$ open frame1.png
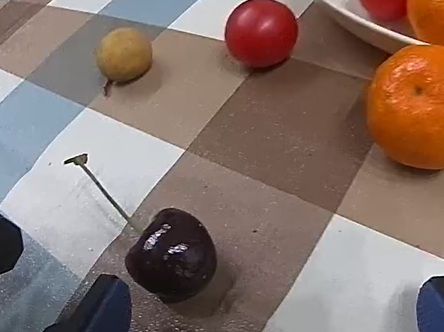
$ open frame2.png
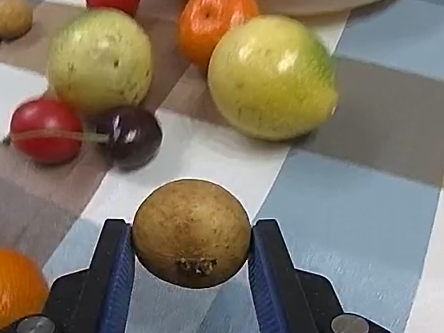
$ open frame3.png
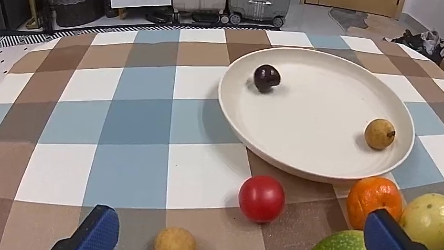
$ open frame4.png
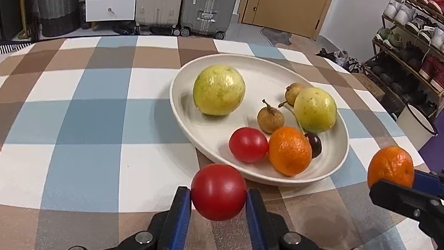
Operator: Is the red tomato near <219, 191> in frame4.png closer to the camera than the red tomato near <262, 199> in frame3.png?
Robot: Yes
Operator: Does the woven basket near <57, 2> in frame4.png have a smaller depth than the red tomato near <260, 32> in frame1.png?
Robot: No
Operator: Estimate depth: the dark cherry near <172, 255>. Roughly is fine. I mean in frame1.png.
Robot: 12 cm
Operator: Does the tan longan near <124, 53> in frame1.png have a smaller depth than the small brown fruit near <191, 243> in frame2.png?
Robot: No
